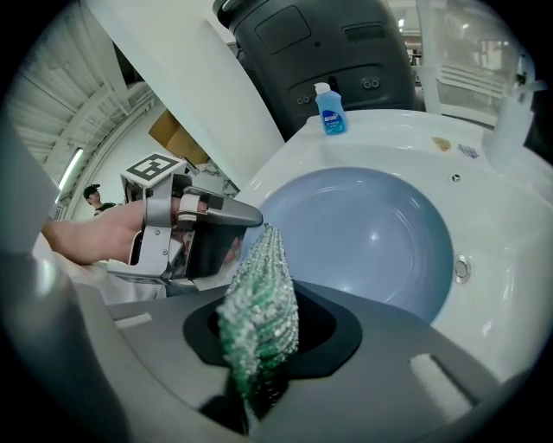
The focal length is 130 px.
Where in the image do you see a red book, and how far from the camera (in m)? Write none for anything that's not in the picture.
none
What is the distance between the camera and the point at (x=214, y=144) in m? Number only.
0.366
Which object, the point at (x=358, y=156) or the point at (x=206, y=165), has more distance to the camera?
point at (x=206, y=165)
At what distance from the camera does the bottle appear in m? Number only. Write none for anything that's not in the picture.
0.210
